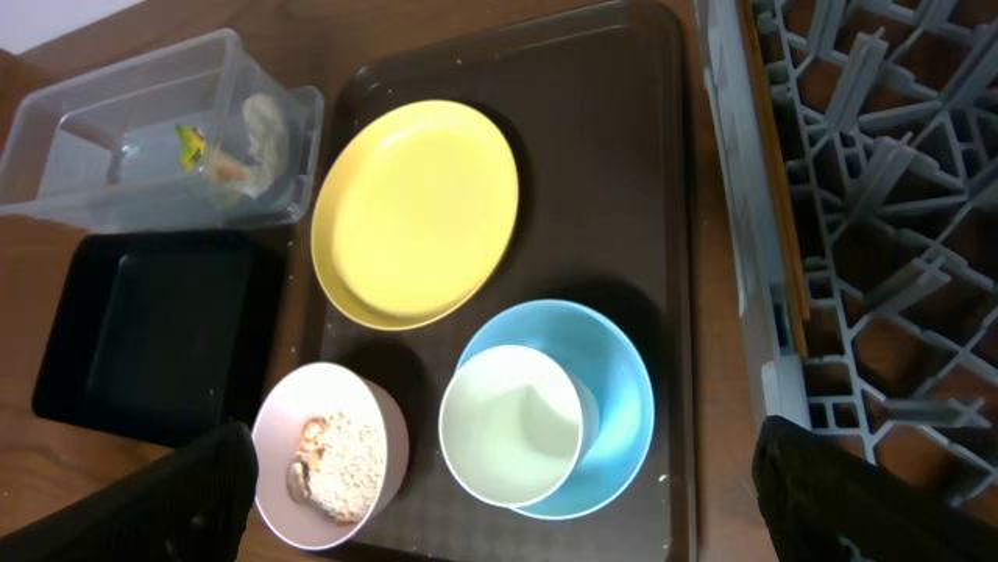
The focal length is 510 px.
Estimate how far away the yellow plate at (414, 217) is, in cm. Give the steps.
Actual size ≈ 18.5 cm
Edges: (347, 316), (481, 114)
Size in pixels = √((481 − 347)² + (316 − 114)²) = 242 px
Depth = focal length × actual size ÷ size in pixels = 510 × 18.5 ÷ 242 = 39.0 cm
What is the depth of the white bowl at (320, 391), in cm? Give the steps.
Actual size ≈ 12.4 cm
Edges: (262, 514), (384, 392)
Size in pixels = √((384 − 262)² + (514 − 392)²) = 173 px
Depth = focal length × actual size ÷ size in pixels = 510 × 12.4 ÷ 173 = 36.6 cm
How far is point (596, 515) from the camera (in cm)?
30.2
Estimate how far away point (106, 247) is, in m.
0.536
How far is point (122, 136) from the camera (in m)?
0.574
